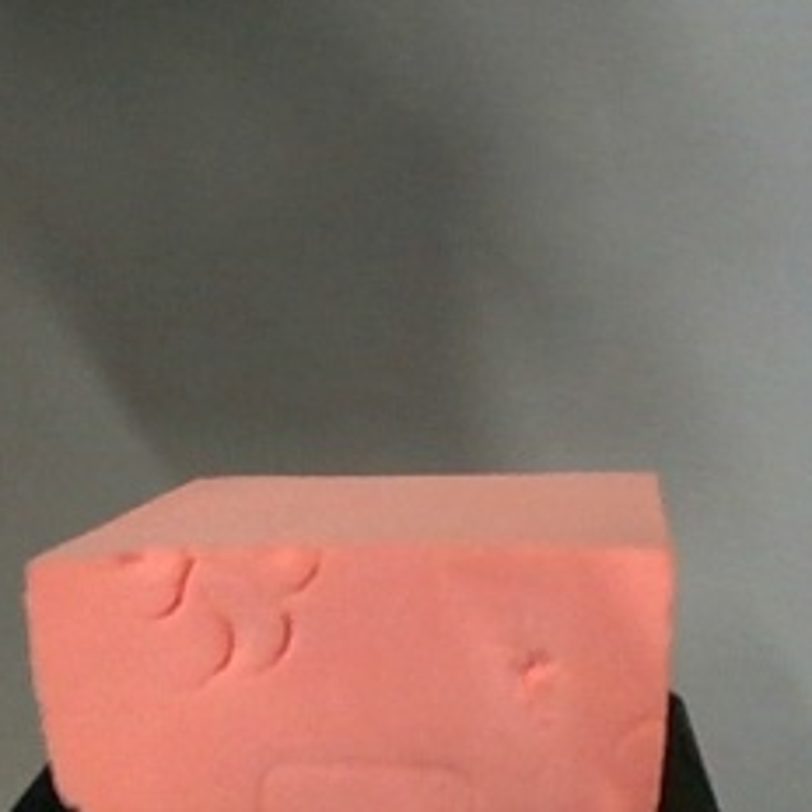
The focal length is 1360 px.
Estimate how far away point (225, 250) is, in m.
0.284
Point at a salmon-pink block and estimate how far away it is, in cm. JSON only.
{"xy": [351, 708], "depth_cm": 12.6}
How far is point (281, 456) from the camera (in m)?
0.284
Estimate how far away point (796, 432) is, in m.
0.264
